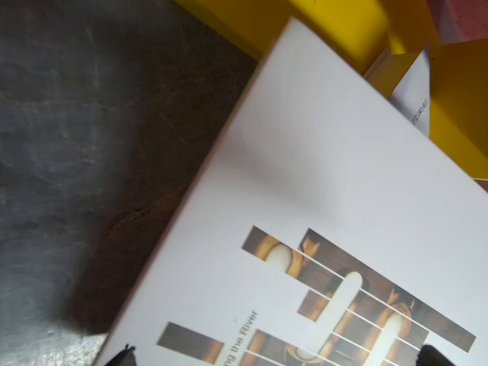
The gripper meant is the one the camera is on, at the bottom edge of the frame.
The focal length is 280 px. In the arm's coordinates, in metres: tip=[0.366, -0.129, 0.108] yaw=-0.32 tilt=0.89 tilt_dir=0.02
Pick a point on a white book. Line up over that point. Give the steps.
White book: at (337, 253)
Spot straight below the gripper: (205, 314)
Offset right in the image ≈ 0.055 m
Offset up in the image ≈ 0.017 m
Image right, in the arm's axes = (cos(yaw), sin(yaw)) = (cos(-0.32), sin(-0.32)) = (0.949, -0.315)
Image up, in the arm's axes = (-sin(yaw), cos(yaw)) = (0.315, 0.949)
Move = offset right * image right + offset up * image up = 0.055 * (0.949, -0.315) + 0.017 * (0.315, 0.949) = (0.058, -0.001) m
New position = tip + move = (0.366, -0.129) + (0.058, -0.001) = (0.424, -0.130) m
Distance to move = sqrt(0.058^2 + (-0.001)^2) = 0.058 m
Lined up before the move (within 0.02 m)? 0.058 >= 0.02, so no
